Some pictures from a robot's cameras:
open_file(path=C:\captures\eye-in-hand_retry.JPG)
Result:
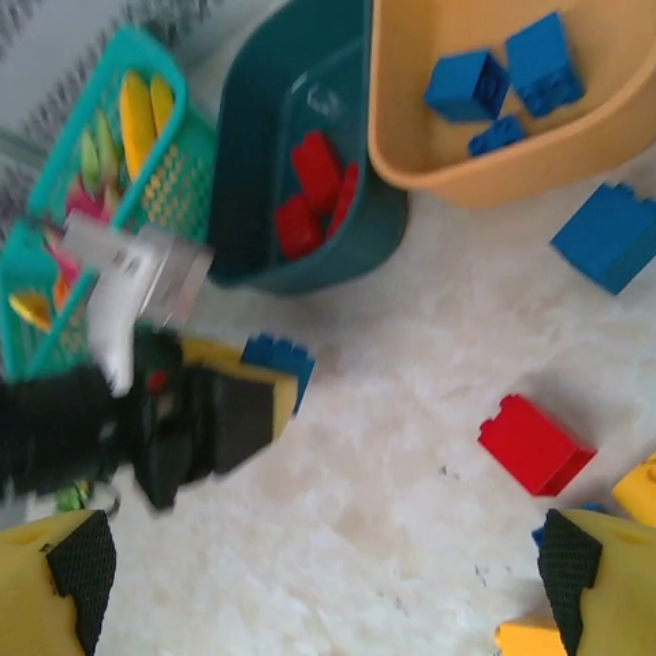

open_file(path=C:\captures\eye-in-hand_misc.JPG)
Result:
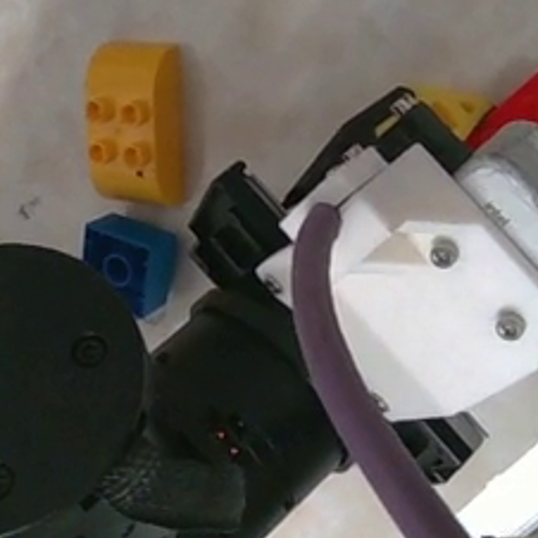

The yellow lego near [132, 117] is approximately 38 mm in width.
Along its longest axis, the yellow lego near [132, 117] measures 60 mm.
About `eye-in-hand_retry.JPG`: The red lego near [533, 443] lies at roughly 250 mm from the camera.
